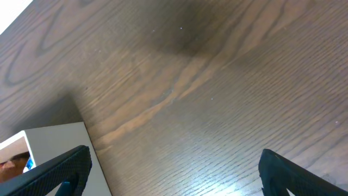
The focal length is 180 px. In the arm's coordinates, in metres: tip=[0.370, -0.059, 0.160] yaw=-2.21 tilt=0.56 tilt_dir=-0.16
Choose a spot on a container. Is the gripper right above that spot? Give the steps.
Container: at (51, 144)
Going straight down, the gripper lands at: (205, 128)
Gap right in the image ≈ -0.200 m
Gap up in the image ≈ -0.022 m
Image right, in the arm's axes = (cos(yaw), sin(yaw)) = (cos(-2.21), sin(-2.21)) = (-0.597, -0.803)
Image up, in the arm's axes = (-sin(yaw), cos(yaw)) = (0.803, -0.597)
Move = gap right * image right + gap up * image up = -0.200 * (-0.597, -0.803) + (-0.022) * (0.803, -0.597) = (0.102, 0.174) m
New position = tip + move = (0.370, -0.059) + (0.102, 0.174) = (0.472, 0.115) m
Length of the move = sqrt(0.102^2 + 0.174^2) = 0.202 m
Lined up (within 0.02 m)? 0.202 >= 0.02, so no
